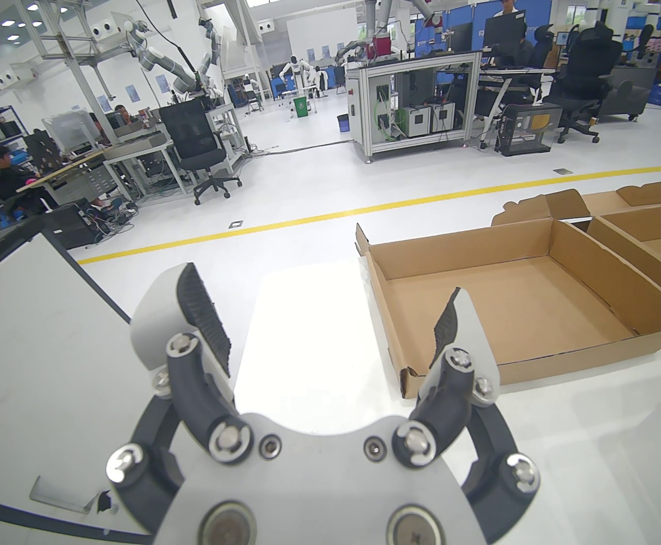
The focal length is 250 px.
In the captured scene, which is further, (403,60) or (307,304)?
(403,60)

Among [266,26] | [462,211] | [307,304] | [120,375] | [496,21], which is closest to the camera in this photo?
[307,304]

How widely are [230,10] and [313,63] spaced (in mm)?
1959

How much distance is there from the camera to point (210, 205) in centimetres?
281.2

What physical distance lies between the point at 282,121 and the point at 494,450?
21.349ft

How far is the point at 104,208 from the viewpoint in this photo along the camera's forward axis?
3.090 metres

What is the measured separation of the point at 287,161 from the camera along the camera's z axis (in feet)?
11.705

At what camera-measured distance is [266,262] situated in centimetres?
178.6

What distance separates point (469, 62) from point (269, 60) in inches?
203.49

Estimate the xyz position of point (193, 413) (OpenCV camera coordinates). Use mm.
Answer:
(-36, 39, 68)

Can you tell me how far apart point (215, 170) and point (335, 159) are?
166.6cm

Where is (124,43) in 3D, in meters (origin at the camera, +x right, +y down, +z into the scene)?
(-2.548, -2.983, 2.844)

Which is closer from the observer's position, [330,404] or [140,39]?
[330,404]

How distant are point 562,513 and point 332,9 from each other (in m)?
7.206

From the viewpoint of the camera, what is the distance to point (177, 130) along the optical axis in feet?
9.057

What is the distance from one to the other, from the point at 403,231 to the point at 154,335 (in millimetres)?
1875

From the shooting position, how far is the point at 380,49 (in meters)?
2.555

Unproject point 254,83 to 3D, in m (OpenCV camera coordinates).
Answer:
(-1.666, -4.723, 5.894)

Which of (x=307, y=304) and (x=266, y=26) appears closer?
(x=307, y=304)

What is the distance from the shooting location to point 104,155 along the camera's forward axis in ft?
9.912

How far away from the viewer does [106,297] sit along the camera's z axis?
1.678 ft

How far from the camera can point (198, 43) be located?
349.4 cm

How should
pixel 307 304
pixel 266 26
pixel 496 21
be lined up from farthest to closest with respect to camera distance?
pixel 266 26, pixel 496 21, pixel 307 304
